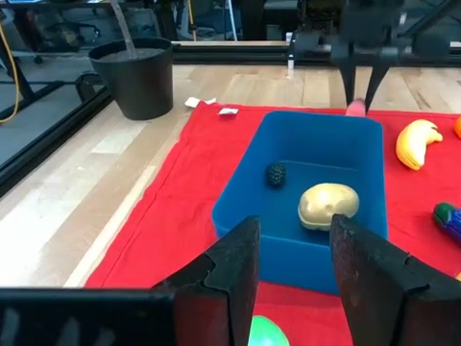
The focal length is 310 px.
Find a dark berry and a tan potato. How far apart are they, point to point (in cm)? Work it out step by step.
Dark berry: at (276, 169), depth ≈ 34.6 cm
Tan potato: at (330, 198), depth ≈ 28.2 cm
Gap across the image ≈ 5.5 cm
Depth gap = 34.6 - 28.2 = 6.4 cm
Straight-line distance = sqrt(gap across the image^2 + depth gap^2) = sqrt(5.5^2 + 6.4^2) = 8.4 cm
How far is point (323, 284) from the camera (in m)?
0.24
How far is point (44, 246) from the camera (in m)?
0.29
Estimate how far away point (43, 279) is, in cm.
26.5
